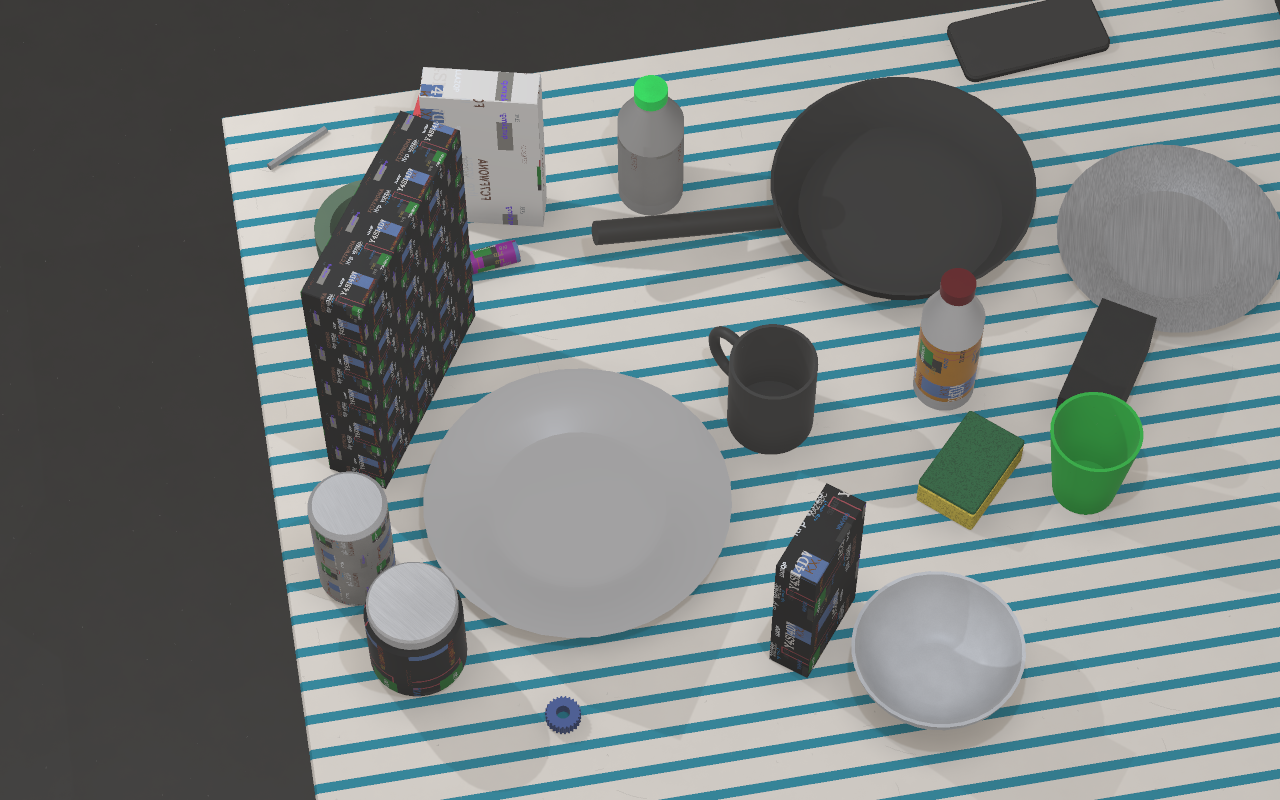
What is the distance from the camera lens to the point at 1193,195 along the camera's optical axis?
2967mm

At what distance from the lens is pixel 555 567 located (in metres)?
2.770

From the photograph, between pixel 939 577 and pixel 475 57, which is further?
pixel 475 57

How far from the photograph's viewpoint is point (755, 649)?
2734 mm

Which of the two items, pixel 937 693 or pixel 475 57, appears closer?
pixel 937 693

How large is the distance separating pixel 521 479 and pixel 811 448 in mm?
255

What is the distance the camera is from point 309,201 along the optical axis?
2.971 meters

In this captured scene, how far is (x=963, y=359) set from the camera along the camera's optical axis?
9.135ft

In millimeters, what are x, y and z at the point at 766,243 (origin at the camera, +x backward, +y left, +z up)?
(-2946, -115, 142)

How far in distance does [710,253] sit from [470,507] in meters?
0.341

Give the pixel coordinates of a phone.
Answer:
(1027, 38)

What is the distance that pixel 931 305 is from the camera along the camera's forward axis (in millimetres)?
2757

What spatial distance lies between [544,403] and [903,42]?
0.524 meters

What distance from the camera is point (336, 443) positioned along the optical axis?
9.116 feet

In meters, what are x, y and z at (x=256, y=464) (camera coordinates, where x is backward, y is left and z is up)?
(-3.897, 0.460, -0.077)

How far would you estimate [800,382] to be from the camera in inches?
112.01

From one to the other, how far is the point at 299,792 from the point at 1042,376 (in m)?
1.188

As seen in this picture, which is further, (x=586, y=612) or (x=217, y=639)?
(x=217, y=639)
